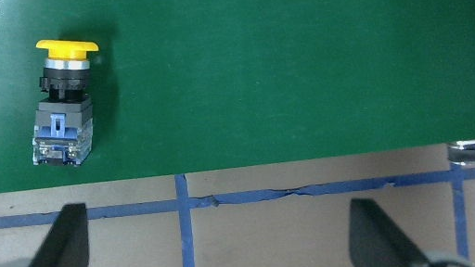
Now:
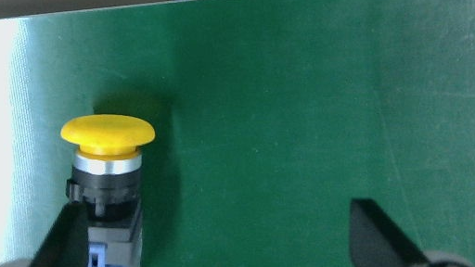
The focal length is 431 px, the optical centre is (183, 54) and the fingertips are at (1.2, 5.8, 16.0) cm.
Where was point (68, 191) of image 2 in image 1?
[40, 83]
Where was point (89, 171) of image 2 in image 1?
[54, 68]
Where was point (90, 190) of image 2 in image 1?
[55, 80]
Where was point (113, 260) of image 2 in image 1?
[70, 124]
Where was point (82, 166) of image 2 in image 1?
[49, 65]
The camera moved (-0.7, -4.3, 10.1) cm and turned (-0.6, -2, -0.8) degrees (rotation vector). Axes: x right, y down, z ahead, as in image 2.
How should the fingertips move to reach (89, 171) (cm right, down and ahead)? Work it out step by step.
Same point in image 1: (54, 68)
Lens distortion: small
Without the rotation = (54, 68) rotated by (0.6, 2, 0.8) degrees = (70, 62)
Disparity in y = 62 - 171 = -109 px
Pixels from centre = 62 - 54 = 8 px
Depth = (focal length * move down - pixels from centre * move ahead) / disparity = (431 * (-4.3) - 8 * 10.1) / (-109) = (-1853.3 - 80.8) / (-109) = -1934.1 / (-109) = 17.7 cm
Right of the camera = (x - centre x) * depth / focal length = (89 - 183) * 17.7 / 431 = -3.9 cm
Down from the camera = (y - centre y) * depth / focal length = (171 - 54) * 17.7 / 431 = 4.8 cm
From the fingertips = (right, down, depth) - fingertips = (-3.9, 4.8, 17.7) - (1.2, 5.8, 16.0) = (-5.1, -1.0, 1.7) cm
Between the fingers? no
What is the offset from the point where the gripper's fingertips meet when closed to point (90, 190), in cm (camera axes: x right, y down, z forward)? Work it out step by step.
Same point in image 1: (55, 80)
Lens distortion: small
Without the rotation = (55, 80) rotated by (0.6, 2, 0.8) degrees = (71, 74)
Disparity in y = 74 - 190 = -116 px
Pixels from centre = 74 - 54 = 20 px
Depth = (focal length * move down - pixels from centre * move ahead) / disparity = (431 * (-4.3) - 20 * 10.1) / (-116) = (-1853.3 - 202) / (-116) = -2055.3 / (-116) = 17.7 cm
Right of the camera = (x - centre x) * depth / focal length = (90 - 183) * 17.7 / 431 = -3.8 cm
Down from the camera = (y - centre y) * depth / focal length = (190 - 54) * 17.7 / 431 = 5.6 cm
From the fingertips = (right, down, depth) - fingertips = (-3.8, 5.6, 17.7) - (1.2, 5.8, 16.0) = (-5.0, -0.2, 1.7) cm
Between the fingers? no
